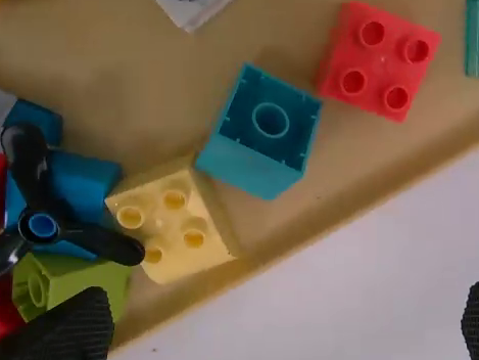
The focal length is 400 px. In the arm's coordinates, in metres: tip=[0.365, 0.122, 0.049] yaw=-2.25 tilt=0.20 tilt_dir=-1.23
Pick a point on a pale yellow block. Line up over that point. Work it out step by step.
Pale yellow block: pixel (174, 223)
Going straight down, the gripper lands at: (270, 196)
Gap right in the image ≈ -0.035 m
Gap up in the image ≈ -0.001 m
Image right, in the arm's axes = (cos(yaw), sin(yaw)) = (cos(-2.25), sin(-2.25)) = (-0.628, -0.778)
Image up, in the arm's axes = (-sin(yaw), cos(yaw)) = (0.778, -0.628)
Move = gap right × image right + gap up × image up = -0.035 × (-0.628, -0.778) + (-0.001) × (0.778, -0.628) = (0.021, 0.028) m
New position = tip + move = (0.365, 0.122) + (0.021, 0.028) = (0.386, 0.150) m
Distance to move = √(0.021² + 0.028²) = 0.035 m
Already lined up (within 0.02 m)? 0.035 ≥ 0.02, so no
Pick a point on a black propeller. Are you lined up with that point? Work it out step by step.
Black propeller: pixel (39, 225)
Going straight down, the gripper lands at: (270, 196)
Gap right in the image ≈ -0.079 m
Gap up in the image ≈ 0.003 m
Image right, in the arm's axes = (cos(yaw), sin(yaw)) = (cos(-2.25), sin(-2.25)) = (-0.628, -0.778)
Image up, in the arm's axes = (-sin(yaw), cos(yaw)) = (0.778, -0.628)
Move = gap right × image right + gap up × image up = -0.079 × (-0.628, -0.778) + 0.003 × (0.778, -0.628) = (0.052, 0.060) m
New position = tip + move = (0.365, 0.122) + (0.052, 0.060) = (0.417, 0.182) m
Distance to move = √(0.052² + 0.060²) = 0.079 m
Lined up (within 0.02 m)? 0.079 ≥ 0.02, so no
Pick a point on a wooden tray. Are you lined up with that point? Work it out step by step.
Wooden tray: pixel (361, 203)
Going straight down, the gripper lands at: (270, 196)
Gap right in the image ≈ 0.037 m
Gap up in the image ≈ -0.003 m
Image right, in the arm's axes = (cos(yaw), sin(yaw)) = (cos(-2.25), sin(-2.25)) = (-0.628, -0.778)
Image up, in the arm's axes = (-sin(yaw), cos(yaw)) = (0.778, -0.628)
Move = gap right × image right + gap up × image up = 0.037 × (-0.628, -0.778) + (-0.003) × (0.778, -0.628) = (-0.026, -0.027) m
New position = tip + move = (0.365, 0.122) + (-0.026, -0.027) = (0.339, 0.095) m
Distance to move = √((-0.026)² + (-0.027)²) = 0.037 m
Lined up (within 0.02 m)? 0.037 ≥ 0.02, so no
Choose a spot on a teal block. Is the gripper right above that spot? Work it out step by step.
Teal block: pixel (260, 143)
Going straight down, the gripper lands at: (270, 196)
Gap right in the image ≈ -0.003 m
Gap up in the image ≈ 0.028 m
Image right, in the arm's axes = (cos(yaw), sin(yaw)) = (cos(-2.25), sin(-2.25)) = (-0.628, -0.778)
Image up, in the arm's axes = (-sin(yaw), cos(yaw)) = (0.778, -0.628)
Move = gap right × image right + gap up × image up = -0.003 × (-0.628, -0.778) + 0.028 × (0.778, -0.628) = (0.024, -0.015) m
New position = tip + move = (0.365, 0.122) + (0.024, -0.015) = (0.389, 0.107) m
Distance to move = √(0.024² + (-0.015)²) = 0.028 m
Lined up (within 0.02 m)? 0.028 ≥ 0.02, so no
